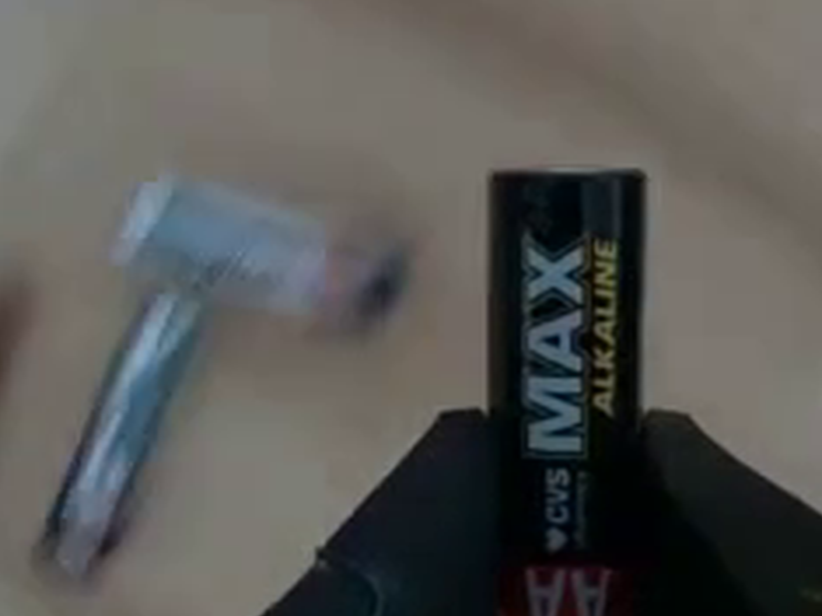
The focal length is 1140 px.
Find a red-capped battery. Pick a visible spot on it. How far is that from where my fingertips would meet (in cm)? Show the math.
Where the fingertips would meet: at (557, 452), depth ≈ 10.9 cm
Red-capped battery: at (564, 211), depth ≈ 9.6 cm
Forward = object depth - fingertip depth = 9.6 - 10.9 = -1.3 cm
Right of the fingertips ≈ -0.1 cm
Down from the fingertips ≈ -2.2 cm
Distance = √(forward² + right² + down²) = √((-1.3)² + (-0.1)² + (-2.2)²) = 2.6 cm
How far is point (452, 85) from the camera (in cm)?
21.0
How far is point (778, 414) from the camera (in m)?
0.218
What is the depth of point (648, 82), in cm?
21.2
